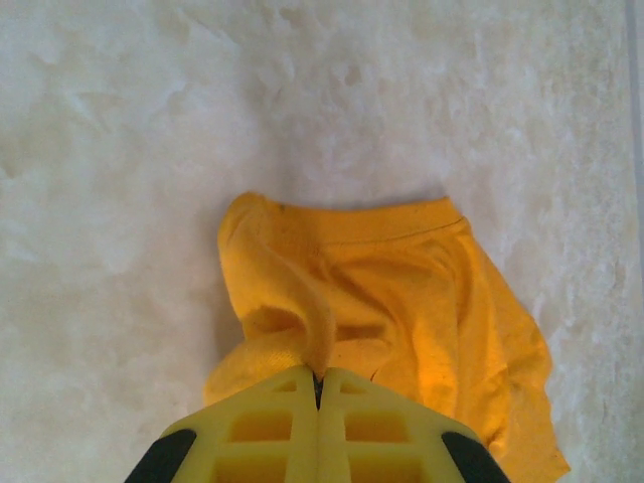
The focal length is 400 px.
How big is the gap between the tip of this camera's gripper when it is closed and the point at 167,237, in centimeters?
12.6

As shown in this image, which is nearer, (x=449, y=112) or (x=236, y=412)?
(x=236, y=412)

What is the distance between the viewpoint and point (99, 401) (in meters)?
0.18

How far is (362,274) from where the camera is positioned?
240 millimetres

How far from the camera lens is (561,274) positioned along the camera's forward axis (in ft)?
1.24

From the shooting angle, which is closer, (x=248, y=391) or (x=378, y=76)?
(x=248, y=391)

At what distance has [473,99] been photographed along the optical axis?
11.67 inches

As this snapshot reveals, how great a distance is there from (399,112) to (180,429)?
0.24 meters

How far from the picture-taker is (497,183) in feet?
1.04

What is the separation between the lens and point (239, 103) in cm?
20.4

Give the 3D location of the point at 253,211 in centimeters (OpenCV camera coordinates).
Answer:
(-3.2, -1.7, 20.4)

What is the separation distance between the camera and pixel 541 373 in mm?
340

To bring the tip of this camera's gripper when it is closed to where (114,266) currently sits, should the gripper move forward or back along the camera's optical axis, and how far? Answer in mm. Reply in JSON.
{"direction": "forward", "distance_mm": 85}

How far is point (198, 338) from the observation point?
0.20m

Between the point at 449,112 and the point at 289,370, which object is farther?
the point at 449,112

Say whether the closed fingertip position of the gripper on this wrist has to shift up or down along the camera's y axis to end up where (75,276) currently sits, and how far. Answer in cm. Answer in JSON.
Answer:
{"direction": "up", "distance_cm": 2.1}

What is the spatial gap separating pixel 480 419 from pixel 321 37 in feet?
0.96

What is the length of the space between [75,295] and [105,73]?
3.85 inches

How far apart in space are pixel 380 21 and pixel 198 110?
13.4 cm

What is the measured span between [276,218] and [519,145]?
234 mm

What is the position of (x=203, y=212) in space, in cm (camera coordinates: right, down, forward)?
(-5.6, -1.6, 19.8)

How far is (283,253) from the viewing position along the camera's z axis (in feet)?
0.72

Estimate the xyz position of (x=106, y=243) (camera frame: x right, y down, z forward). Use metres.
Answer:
(-0.094, -0.001, 0.177)

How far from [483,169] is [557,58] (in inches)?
5.71

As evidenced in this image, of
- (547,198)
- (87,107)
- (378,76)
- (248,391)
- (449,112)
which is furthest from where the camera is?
(547,198)

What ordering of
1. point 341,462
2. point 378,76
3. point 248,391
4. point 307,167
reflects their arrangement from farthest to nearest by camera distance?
point 378,76, point 307,167, point 248,391, point 341,462

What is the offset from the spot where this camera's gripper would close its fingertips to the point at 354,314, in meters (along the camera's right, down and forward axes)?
(0.023, 0.007, 0.142)
